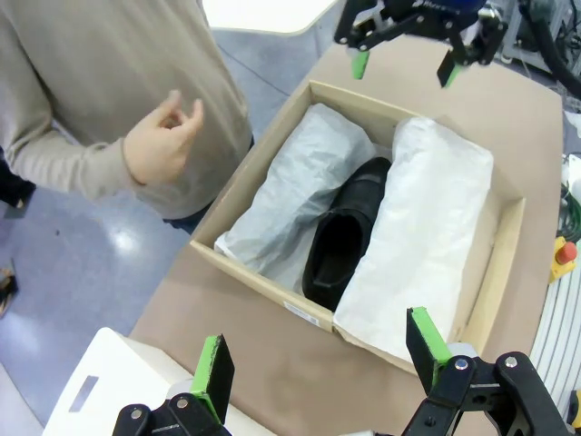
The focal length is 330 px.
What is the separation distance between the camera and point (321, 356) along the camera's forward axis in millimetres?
453

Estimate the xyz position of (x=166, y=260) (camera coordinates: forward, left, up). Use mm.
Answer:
(1640, 650, -193)

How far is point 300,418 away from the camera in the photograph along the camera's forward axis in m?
0.42

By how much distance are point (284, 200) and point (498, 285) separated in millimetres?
347

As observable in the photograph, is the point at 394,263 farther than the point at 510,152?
No

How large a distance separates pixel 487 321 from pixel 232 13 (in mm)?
1047

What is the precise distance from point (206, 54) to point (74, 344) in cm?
177.4

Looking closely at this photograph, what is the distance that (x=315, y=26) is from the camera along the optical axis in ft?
3.34

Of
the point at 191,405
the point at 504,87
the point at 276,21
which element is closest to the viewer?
the point at 191,405

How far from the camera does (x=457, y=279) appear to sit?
0.43 metres

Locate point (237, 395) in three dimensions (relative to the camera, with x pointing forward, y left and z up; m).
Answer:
(0.444, 0.080, -0.258)

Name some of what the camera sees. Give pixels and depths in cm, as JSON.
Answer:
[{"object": "shoe", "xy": [346, 231], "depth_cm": 47.6}]

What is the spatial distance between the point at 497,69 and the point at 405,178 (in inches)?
20.93

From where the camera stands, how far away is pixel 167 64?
1.568 feet

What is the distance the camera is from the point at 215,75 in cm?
59.2

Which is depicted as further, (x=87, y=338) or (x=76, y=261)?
(x=76, y=261)

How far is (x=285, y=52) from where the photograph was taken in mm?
2054

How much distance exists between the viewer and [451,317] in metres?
0.41
